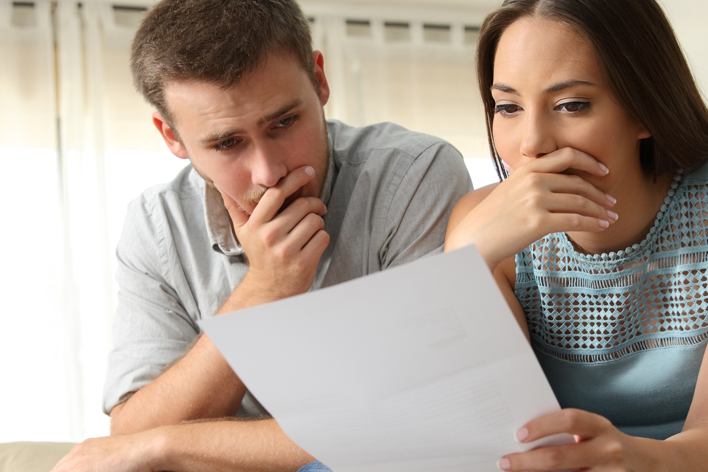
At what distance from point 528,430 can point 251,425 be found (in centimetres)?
58

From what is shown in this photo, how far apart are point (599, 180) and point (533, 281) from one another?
17 centimetres

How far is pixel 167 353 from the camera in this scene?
1548mm

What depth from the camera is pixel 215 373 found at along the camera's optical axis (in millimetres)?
1370

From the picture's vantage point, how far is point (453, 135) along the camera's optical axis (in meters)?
4.56

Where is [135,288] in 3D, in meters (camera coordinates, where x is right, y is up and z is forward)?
(-0.34, -0.08, 1.62)

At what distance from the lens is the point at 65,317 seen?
3901 mm

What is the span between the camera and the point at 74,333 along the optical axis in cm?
389

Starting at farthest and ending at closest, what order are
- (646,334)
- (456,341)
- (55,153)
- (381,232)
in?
1. (55,153)
2. (381,232)
3. (646,334)
4. (456,341)

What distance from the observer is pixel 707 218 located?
117 centimetres

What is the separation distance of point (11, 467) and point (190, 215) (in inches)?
22.5

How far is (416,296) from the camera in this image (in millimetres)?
683

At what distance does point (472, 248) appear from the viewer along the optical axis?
648 mm

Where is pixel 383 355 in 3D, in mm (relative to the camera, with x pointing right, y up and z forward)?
(20, -83, 720)

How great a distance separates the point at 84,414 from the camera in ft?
12.7

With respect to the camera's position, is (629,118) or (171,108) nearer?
(629,118)

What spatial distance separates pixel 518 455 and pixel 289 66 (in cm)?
80

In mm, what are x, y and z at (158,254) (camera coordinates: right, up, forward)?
(-300, -30, 1608)

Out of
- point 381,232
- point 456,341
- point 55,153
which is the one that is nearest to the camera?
point 456,341

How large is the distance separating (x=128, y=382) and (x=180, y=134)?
0.37 metres

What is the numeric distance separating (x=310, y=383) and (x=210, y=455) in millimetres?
561

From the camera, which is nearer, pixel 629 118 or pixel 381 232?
pixel 629 118

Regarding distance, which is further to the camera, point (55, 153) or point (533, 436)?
point (55, 153)
